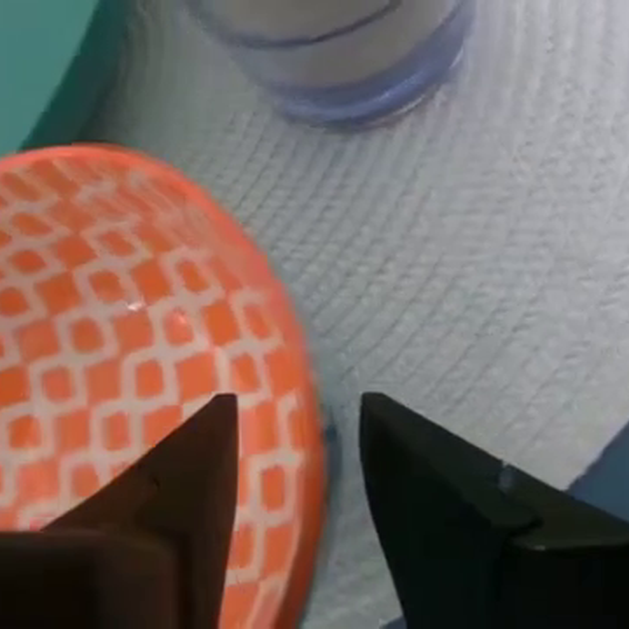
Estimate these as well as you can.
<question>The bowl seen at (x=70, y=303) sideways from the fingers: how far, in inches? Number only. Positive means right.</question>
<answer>-2.2</answer>
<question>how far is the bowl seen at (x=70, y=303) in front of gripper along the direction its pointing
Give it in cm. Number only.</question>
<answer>4.2</answer>
